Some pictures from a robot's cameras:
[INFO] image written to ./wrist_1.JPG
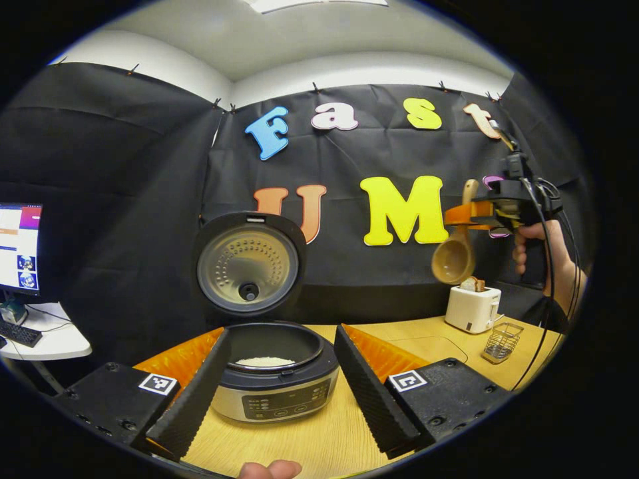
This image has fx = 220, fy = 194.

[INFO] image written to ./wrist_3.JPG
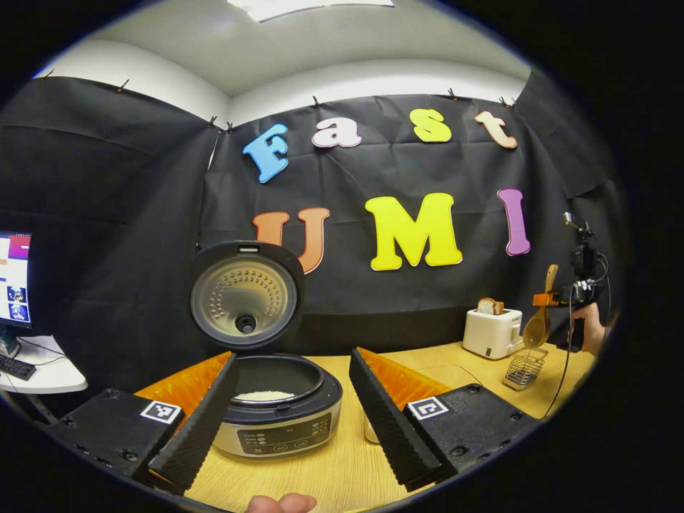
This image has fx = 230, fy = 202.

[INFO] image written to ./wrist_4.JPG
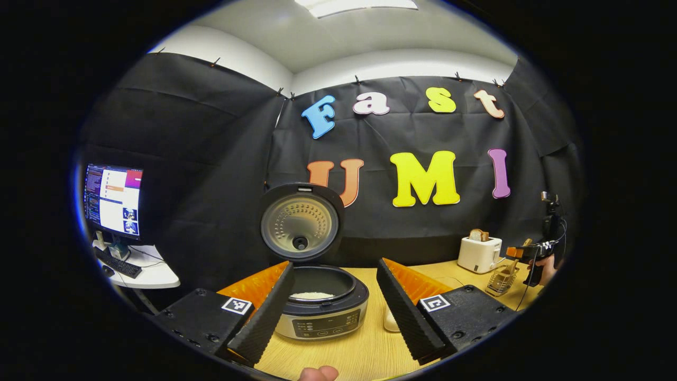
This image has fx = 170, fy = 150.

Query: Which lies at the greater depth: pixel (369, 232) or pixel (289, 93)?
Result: pixel (289, 93)
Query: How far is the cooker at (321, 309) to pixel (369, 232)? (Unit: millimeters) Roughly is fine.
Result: roughly 610mm
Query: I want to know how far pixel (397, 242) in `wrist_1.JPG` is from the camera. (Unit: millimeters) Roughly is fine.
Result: roughly 770mm
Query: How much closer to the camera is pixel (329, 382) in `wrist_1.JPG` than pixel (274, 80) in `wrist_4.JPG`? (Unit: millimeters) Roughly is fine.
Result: 1191mm
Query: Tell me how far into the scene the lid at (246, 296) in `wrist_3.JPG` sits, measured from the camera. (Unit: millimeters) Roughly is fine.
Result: roughly 368mm
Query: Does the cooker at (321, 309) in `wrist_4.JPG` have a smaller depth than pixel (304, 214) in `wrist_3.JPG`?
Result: yes
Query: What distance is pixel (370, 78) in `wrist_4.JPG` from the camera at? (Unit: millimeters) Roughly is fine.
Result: roughly 940mm
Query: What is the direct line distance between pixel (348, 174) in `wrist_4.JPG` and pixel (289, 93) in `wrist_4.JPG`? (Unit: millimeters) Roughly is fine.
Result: roughly 1012mm
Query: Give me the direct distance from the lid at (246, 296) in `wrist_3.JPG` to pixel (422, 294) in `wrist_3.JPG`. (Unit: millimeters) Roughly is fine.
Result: roughly 608mm
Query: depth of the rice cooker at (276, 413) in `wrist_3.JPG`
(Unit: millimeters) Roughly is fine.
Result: roughly 191mm
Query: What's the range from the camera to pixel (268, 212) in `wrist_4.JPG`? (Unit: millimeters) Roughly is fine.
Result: roughly 354mm
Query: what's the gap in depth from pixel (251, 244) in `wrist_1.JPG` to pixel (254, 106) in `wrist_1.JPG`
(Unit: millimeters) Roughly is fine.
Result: roughly 625mm
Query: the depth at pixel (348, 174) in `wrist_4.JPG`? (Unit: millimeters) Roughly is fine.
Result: roughly 890mm
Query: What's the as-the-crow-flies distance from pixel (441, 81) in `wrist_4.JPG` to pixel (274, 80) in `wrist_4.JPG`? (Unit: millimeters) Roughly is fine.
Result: roughly 1700mm
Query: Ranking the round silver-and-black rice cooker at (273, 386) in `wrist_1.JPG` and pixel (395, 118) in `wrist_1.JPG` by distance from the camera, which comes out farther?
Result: pixel (395, 118) in `wrist_1.JPG`
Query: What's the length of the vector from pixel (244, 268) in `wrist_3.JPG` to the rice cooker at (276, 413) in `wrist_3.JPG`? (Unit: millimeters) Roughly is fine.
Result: roughly 261mm
